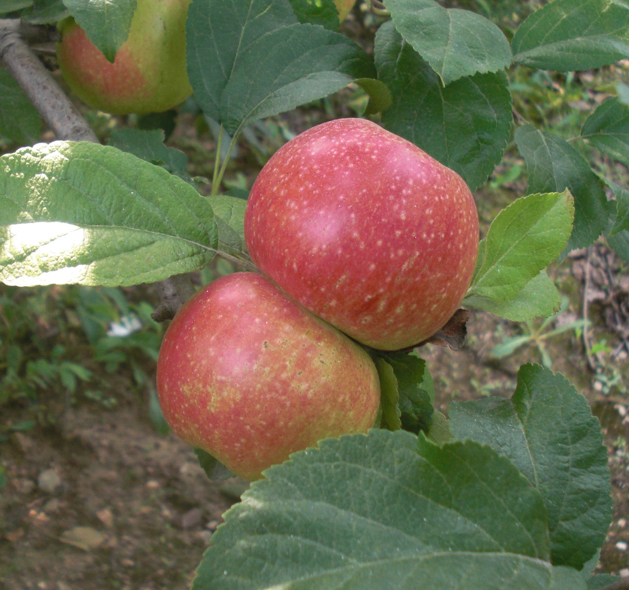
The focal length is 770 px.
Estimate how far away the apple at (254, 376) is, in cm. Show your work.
Edge pixels: (187, 301), (365, 432)
Physical size ≈ 6.5 cm
Apparent size = √((365 - 187)² + (432 - 301)²) = 221 px
Depth = focal length × physical size / apparent size = 770 × 6.5 / 221 = 22.6 cm
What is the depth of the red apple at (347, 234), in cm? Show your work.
Edge pixels: (263, 166), (463, 299)
Physical size ≈ 6.9 cm
Apparent size = √((463 - 263)² + (299 - 166)²) = 240 px
Depth = focal length × physical size / apparent size = 770 × 6.9 / 240 = 22.1 cm
